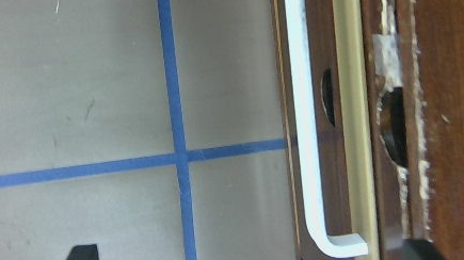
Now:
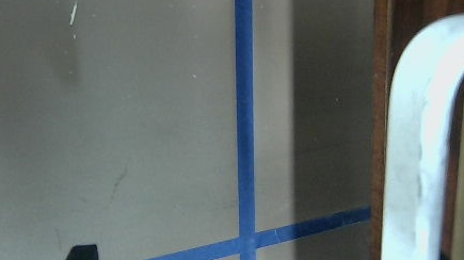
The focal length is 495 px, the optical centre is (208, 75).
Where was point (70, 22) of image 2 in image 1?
[56, 12]
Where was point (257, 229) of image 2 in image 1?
[187, 148]
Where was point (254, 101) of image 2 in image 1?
[176, 60]
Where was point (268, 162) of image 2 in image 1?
[190, 101]
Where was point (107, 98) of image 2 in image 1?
[79, 56]
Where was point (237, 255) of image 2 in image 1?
[174, 165]
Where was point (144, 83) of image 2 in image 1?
[102, 47]
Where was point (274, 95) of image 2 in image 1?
[191, 56]
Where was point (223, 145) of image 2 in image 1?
[157, 88]
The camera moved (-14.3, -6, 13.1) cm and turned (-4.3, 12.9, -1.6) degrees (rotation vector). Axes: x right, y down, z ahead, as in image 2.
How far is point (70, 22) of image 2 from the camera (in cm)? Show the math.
Same point in image 1: (56, 12)
Lens distortion: small
Corrected for the turn = (56, 12) rotated by (4.3, -12.9, 1.6) degrees = (-78, -41)
Disparity in x = -78 - 70 = -148 px
Pixels from centre = -78 - 208 = -286 px
Depth = (focal length · move right - pixels from centre · move ahead) / disparity = (495 · (-14.3) - (-286) · 13.1) / (-148) = (-7078.5 - (-3746.6)) / (-148) = -3331.9 / (-148) = 22.5 cm
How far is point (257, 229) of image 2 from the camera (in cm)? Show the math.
Same point in image 1: (187, 148)
Lens distortion: small
Corrected for the turn = (187, 148) rotated by (4.3, -12.9, 1.6) degrees = (71, 110)
Disparity in x = 71 - 257 = -186 px
Pixels from centre = 71 - 208 = -137 px
Depth = (focal length · move right - pixels from centre · move ahead) / disparity = (495 · (-14.3) - (-137) · 13.1) / (-186) = (-7078.5 - (-1794.7)) / (-186) = -5283.8 / (-186) = 28.4 cm
